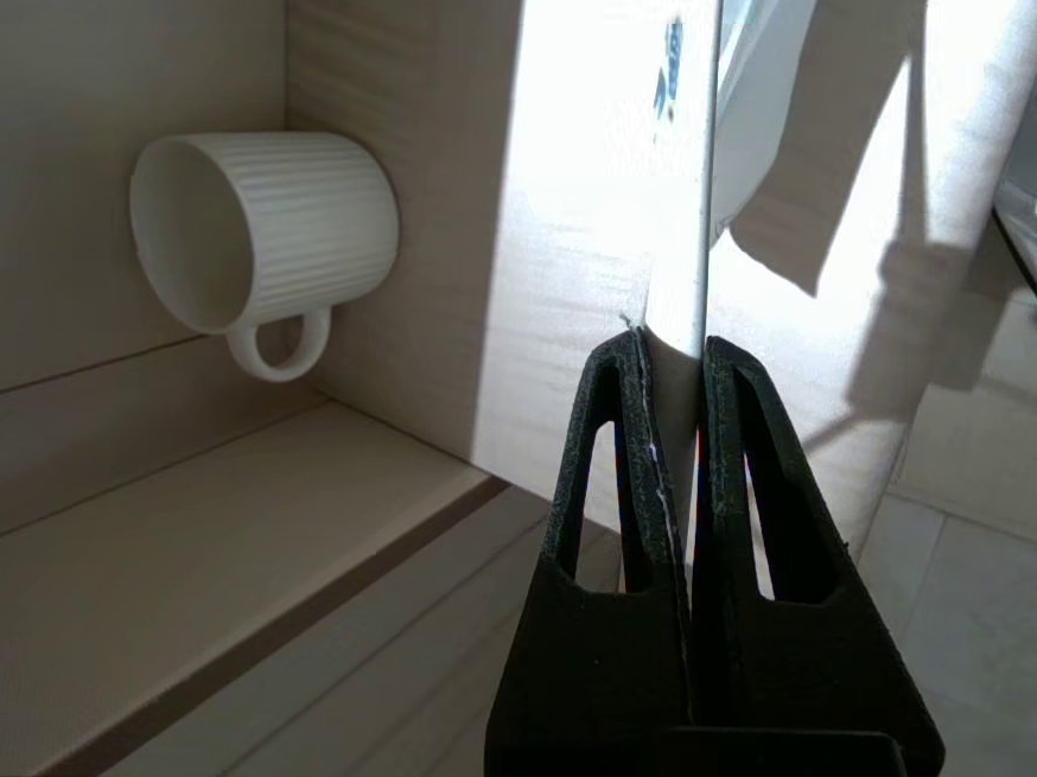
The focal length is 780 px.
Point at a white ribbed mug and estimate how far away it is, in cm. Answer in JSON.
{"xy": [261, 231], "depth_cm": 33.2}
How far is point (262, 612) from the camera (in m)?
0.310
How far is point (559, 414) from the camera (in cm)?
38.8
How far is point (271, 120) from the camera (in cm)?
42.1
